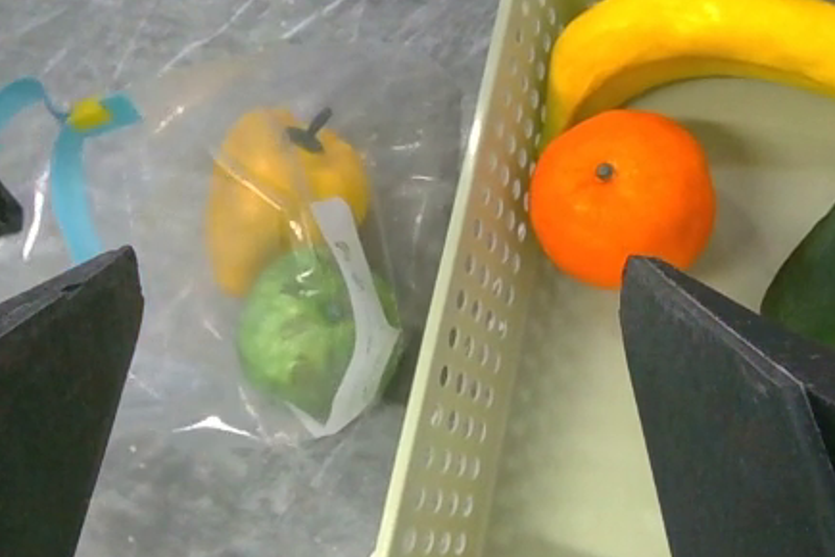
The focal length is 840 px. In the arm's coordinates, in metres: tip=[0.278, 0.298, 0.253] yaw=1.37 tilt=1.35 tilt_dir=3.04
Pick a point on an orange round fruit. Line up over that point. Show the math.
Orange round fruit: at (620, 193)
Where the gripper would land: (635, 452)
Gap right in the image ≈ 0.018 m
Gap up in the image ≈ 0.084 m
Image right, in the arm's axes = (cos(yaw), sin(yaw)) = (cos(1.37), sin(1.37)) = (0.199, 0.980)
Image up, in the arm's axes = (-sin(yaw), cos(yaw)) = (-0.980, 0.199)
Move = gap right × image right + gap up × image up = 0.018 × (0.199, 0.980) + 0.084 × (-0.980, 0.199) = (-0.079, 0.034) m
Target = tip + move = (0.278, 0.298) + (-0.079, 0.034) = (0.199, 0.332) m
Distance to move = √((-0.079)² + 0.034²) = 0.086 m
Lined up before the move (within 0.02 m)? 0.086 ≥ 0.02, so no
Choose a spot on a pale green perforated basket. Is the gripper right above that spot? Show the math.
Pale green perforated basket: at (524, 548)
Where the gripper would land: (635, 452)
Gap right in the image ≈ -0.050 m
Gap up in the image ≈ -0.036 m
Image right, in the arm's axes = (cos(yaw), sin(yaw)) = (cos(1.37), sin(1.37)) = (0.199, 0.980)
Image up, in the arm's axes = (-sin(yaw), cos(yaw)) = (-0.980, 0.199)
Move = gap right × image right + gap up × image up = -0.050 × (0.199, 0.980) + (-0.036) × (-0.980, 0.199) = (0.025, -0.056) m
Target = tip + move = (0.278, 0.298) + (0.025, -0.056) = (0.303, 0.242) m
Distance to move = √(0.025² + (-0.056)²) = 0.061 m
Lined up (within 0.02 m)? 0.061 ≥ 0.02, so no
